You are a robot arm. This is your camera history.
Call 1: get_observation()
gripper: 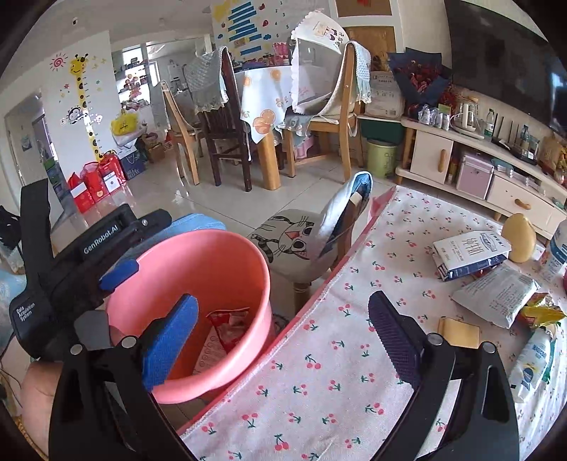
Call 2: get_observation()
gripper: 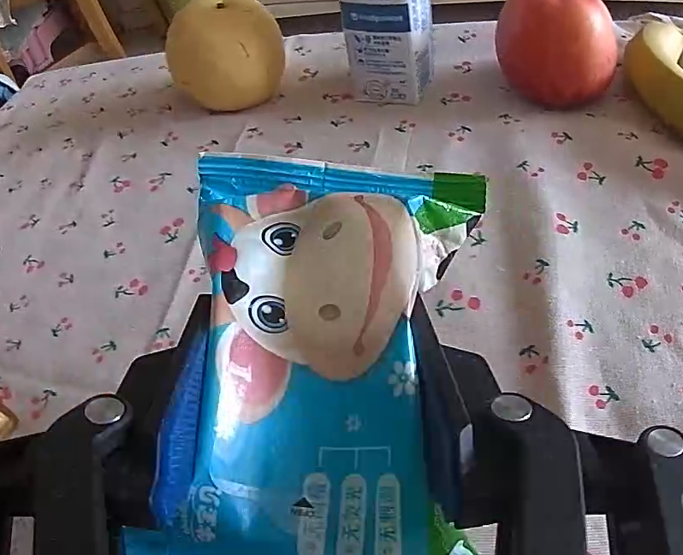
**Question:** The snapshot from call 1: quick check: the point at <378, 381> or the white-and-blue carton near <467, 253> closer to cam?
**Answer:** The point at <378, 381>

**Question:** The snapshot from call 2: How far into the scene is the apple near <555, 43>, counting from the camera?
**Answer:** 25.3 cm

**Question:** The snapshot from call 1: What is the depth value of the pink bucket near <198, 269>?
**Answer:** 30.9 cm

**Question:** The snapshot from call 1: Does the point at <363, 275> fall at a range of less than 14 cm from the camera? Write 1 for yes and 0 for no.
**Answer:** 0

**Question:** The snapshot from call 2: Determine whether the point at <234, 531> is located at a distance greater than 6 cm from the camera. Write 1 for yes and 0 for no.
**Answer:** 1

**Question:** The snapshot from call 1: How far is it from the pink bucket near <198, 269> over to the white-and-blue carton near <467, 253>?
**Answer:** 38.5 cm

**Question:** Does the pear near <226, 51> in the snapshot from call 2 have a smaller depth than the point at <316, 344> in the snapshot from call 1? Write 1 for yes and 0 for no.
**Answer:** 0

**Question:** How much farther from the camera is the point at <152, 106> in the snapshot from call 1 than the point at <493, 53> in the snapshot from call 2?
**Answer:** 97.7 cm

